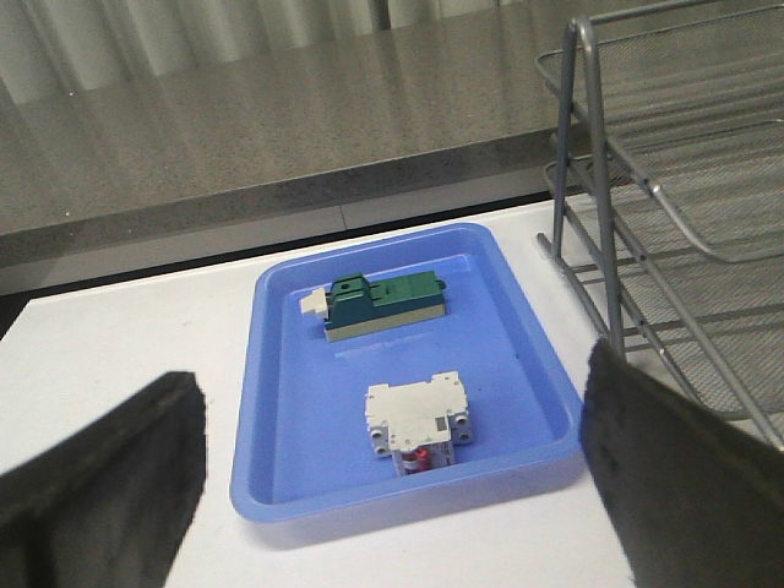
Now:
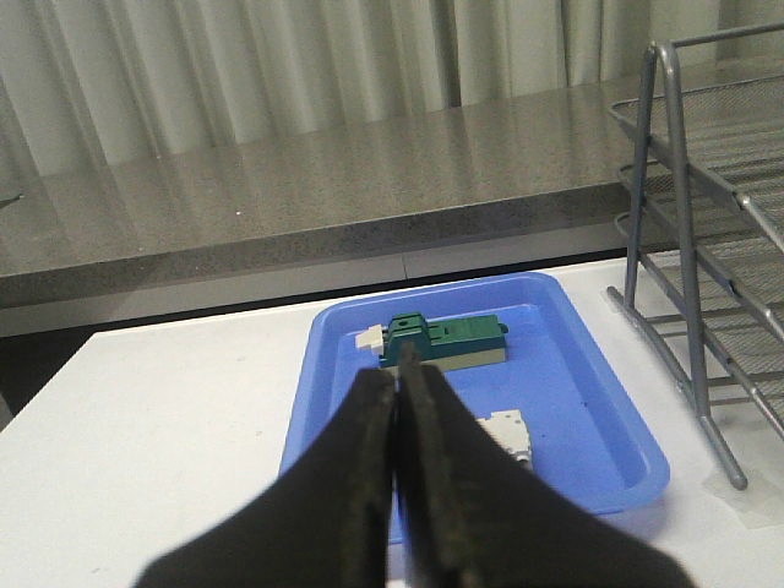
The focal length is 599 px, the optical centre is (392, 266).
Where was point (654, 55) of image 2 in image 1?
[574, 33]
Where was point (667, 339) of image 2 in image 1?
[588, 287]
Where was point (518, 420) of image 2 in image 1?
[456, 382]
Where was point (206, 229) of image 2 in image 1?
[135, 188]
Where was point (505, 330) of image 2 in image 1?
[443, 286]
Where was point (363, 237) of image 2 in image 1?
[300, 192]
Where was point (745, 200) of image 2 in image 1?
[655, 188]
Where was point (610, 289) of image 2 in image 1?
[540, 236]
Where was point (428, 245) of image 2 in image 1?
[365, 197]
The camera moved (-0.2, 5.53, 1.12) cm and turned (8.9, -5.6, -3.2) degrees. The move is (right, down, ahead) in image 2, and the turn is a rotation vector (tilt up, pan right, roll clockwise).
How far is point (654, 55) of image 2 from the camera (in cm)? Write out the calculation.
In image 1: (574, 33)
Lens distortion: small
Corrected for the turn = (574, 33) rotated by (-8.9, 5.6, 3.2) degrees = (640, 140)
Disparity in y = 140 - 55 = 85 px
Pixels from centre = 140 - 266 = -126 px
Depth = (focal length * move down - pixels from centre * move ahead) / disparity = (599 * 5.53 - (-126) * 1.12) / 85 = (3312.47 - (-141.12)) / 85 = 3453.59 / 85 = 40.6 cm
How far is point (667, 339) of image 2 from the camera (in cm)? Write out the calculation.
In image 1: (588, 287)
Lens distortion: small
Corrected for the turn = (588, 287) rotated by (-8.9, 5.6, 3.2) degrees = (656, 397)
Disparity in y = 397 - 339 = 58 px
Pixels from centre = 397 - 266 = 131 px
Depth = (focal length * move down - pixels from centre * move ahead) / disparity = (599 * 5.53 - 131 * 1.12) / 58 = (3312.47 - 146.72) / 58 = 3165.75 / 58 = 54.6 cm
